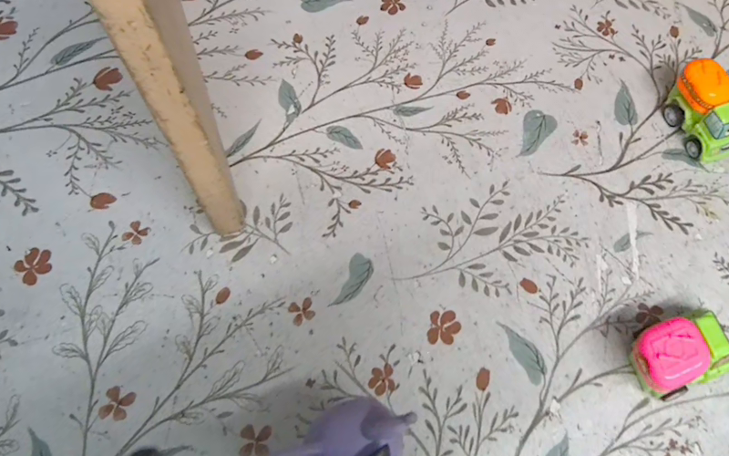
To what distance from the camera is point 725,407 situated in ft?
0.923

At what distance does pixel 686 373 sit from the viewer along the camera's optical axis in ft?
0.846

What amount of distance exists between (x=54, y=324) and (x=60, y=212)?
55 mm

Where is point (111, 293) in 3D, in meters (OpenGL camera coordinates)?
(-0.116, -0.026, -0.324)

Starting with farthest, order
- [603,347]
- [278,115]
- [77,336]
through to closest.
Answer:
[278,115]
[77,336]
[603,347]

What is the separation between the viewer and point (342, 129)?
0.353 m

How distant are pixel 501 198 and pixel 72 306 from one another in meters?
0.214

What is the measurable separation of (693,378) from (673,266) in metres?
0.068

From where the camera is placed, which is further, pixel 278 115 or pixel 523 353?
pixel 278 115

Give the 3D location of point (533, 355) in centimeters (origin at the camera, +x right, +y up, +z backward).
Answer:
(8.3, -5.6, -29.7)

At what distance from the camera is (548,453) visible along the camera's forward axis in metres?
0.281

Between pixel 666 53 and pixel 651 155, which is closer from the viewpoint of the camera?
pixel 651 155

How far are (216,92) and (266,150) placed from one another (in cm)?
4.9

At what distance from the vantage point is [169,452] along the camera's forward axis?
0.294m

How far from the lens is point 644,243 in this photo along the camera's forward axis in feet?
1.035

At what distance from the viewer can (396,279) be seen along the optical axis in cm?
31.7

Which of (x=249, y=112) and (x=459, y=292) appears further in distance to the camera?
(x=249, y=112)

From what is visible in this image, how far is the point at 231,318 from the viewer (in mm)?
315

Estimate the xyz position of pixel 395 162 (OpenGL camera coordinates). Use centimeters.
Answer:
(1.9, 3.5, -34.3)

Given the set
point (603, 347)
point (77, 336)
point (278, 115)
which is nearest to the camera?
point (603, 347)

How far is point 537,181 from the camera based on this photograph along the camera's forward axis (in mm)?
333

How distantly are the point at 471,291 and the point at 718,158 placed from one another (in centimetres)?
16.6

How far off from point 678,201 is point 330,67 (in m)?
0.217
